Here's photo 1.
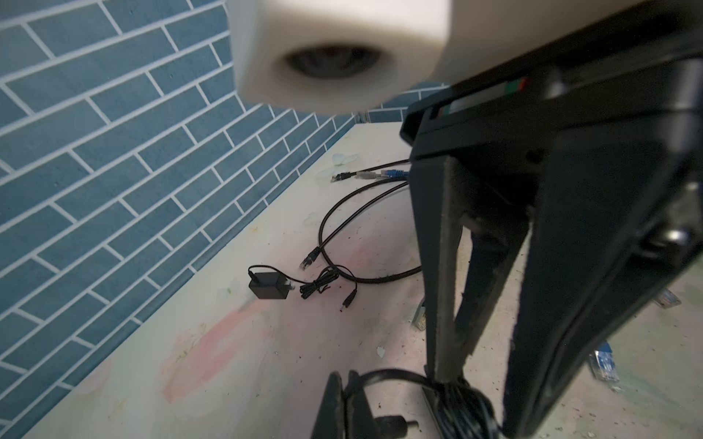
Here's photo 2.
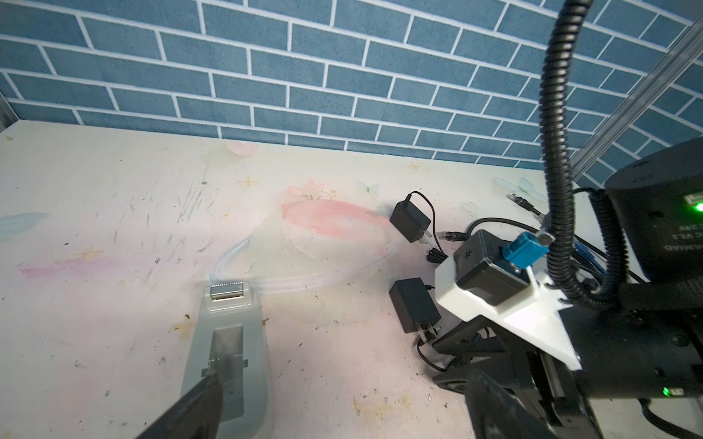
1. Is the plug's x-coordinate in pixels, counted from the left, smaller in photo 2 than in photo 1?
no
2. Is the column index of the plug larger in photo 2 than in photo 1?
yes
